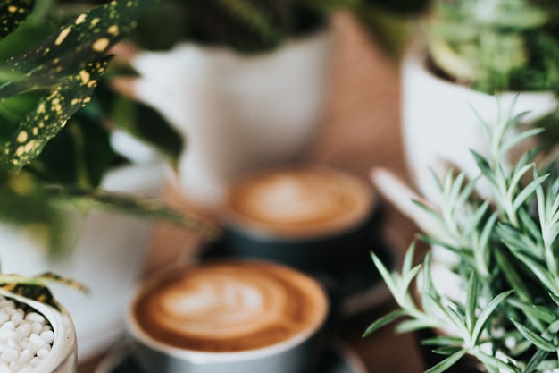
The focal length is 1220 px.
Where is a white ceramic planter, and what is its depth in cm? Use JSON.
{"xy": [237, 106], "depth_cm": 80.0}
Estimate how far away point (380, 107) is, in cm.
103.2
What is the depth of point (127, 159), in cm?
71.8
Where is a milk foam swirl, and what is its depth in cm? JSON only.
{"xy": [230, 307], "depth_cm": 65.1}
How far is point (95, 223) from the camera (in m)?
0.695
